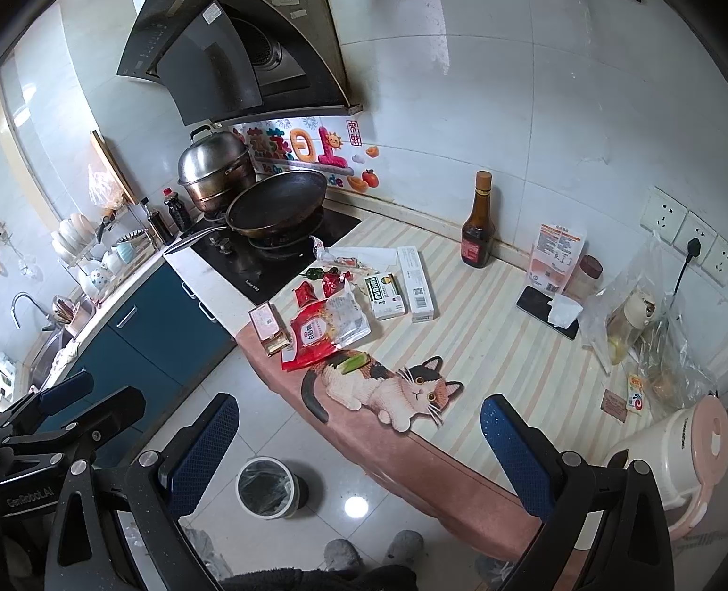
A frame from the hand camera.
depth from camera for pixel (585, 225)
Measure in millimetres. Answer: 467mm.
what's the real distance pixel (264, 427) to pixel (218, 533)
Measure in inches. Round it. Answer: 25in or so.
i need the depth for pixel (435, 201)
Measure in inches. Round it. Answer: Its depth is about 29in.
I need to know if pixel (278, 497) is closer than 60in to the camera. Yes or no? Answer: yes
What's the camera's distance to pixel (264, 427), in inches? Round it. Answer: Close to 50in.
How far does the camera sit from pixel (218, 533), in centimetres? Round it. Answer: Close to 90cm.
